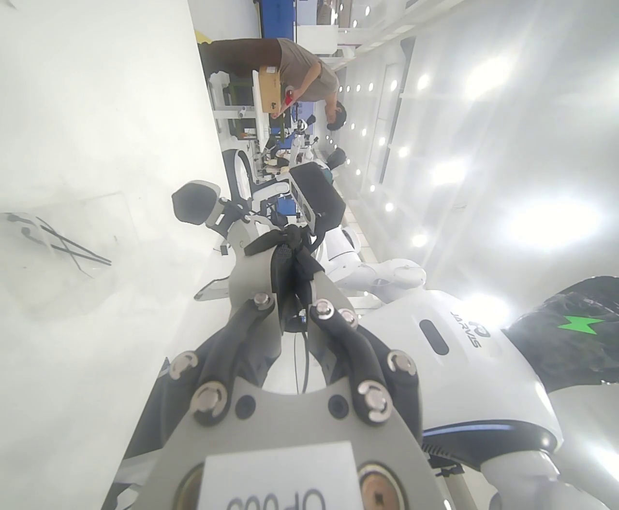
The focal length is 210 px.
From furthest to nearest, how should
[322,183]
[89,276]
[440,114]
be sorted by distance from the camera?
1. [440,114]
2. [89,276]
3. [322,183]

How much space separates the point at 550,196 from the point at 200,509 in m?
4.81

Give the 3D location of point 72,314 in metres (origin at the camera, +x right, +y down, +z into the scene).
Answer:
(-0.224, 0.061, 0.214)

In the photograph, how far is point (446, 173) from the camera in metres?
4.32

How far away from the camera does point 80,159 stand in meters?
0.23

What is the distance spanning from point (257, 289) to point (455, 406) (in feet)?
1.35

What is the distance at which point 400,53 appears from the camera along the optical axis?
502.6cm

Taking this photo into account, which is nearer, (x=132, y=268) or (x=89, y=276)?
(x=89, y=276)

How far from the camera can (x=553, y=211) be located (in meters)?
3.05

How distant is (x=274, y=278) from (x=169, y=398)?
65 mm

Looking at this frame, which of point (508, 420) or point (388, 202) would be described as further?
point (388, 202)

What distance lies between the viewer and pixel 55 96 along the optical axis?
209 millimetres

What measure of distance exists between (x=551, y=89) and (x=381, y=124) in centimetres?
321.1

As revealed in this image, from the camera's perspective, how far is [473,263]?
403.8cm

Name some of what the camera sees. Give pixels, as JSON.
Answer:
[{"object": "black zip tie", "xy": [264, 243]}]

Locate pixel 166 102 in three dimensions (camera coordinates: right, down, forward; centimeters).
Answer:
(-24.2, -27.8, 39.6)

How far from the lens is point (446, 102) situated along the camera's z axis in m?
4.23

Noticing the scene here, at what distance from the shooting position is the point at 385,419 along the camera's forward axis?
0.06 metres
